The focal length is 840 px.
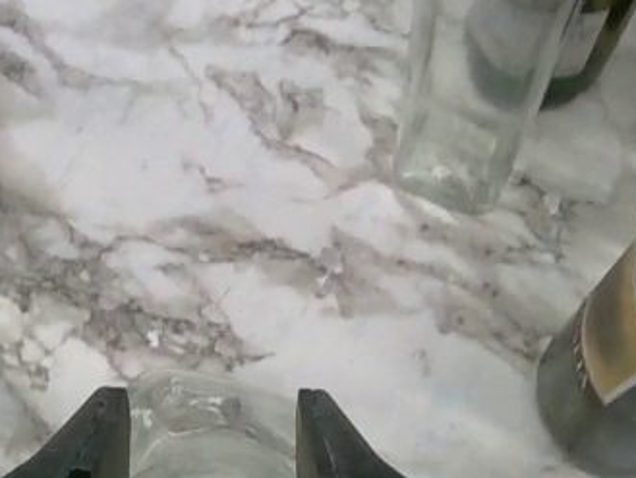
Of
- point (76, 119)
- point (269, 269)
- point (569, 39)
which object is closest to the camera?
point (569, 39)

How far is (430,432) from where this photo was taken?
38.1 cm

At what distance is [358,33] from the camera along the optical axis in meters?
0.464

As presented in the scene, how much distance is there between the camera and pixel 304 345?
39.8cm

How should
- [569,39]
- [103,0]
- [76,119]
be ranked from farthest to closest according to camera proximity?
1. [103,0]
2. [76,119]
3. [569,39]

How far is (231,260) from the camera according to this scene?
41.5cm

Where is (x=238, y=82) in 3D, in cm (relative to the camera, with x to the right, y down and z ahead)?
(-4.3, -8.3, 45.5)

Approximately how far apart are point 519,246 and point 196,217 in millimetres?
159

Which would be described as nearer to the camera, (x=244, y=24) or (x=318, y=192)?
(x=318, y=192)

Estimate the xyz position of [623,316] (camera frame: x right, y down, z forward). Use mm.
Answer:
(93, 24, 264)

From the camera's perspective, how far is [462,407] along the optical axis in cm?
38.5

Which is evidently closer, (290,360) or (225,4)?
(290,360)

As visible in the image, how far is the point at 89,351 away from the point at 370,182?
0.162m

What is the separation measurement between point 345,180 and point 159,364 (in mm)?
131

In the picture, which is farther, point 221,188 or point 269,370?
point 221,188

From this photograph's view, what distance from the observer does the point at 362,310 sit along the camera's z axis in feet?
1.325

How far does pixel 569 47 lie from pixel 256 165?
0.158 metres

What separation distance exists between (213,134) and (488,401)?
0.193 meters

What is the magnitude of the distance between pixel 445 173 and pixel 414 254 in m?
0.043

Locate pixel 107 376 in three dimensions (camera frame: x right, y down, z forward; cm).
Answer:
(-10.2, 6.6, 39.4)

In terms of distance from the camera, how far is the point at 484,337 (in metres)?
0.397

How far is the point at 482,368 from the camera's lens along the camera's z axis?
39.1cm

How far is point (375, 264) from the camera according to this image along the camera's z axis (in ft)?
1.353
